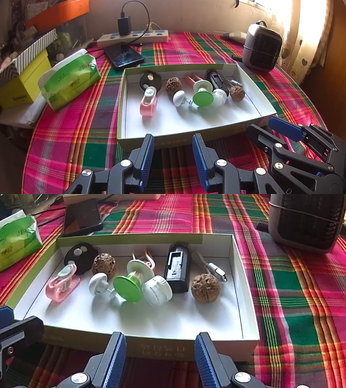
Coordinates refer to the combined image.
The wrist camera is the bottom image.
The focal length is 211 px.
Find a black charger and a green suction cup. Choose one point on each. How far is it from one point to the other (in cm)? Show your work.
Black charger: pixel (177, 268), depth ≈ 22.0 cm
Green suction cup: pixel (128, 288), depth ≈ 20.4 cm
Offset across the image ≈ 5.5 cm
Depth offset = 22.0 - 20.4 = 1.6 cm
Total distance = sqrt(offset across the image^2 + depth offset^2) = sqrt(5.5^2 + 1.6^2) = 5.7 cm
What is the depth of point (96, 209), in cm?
39.5
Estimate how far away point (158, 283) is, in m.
0.20
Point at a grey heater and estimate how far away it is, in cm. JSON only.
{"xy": [308, 207], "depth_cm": 21.5}
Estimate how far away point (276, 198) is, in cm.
23.7
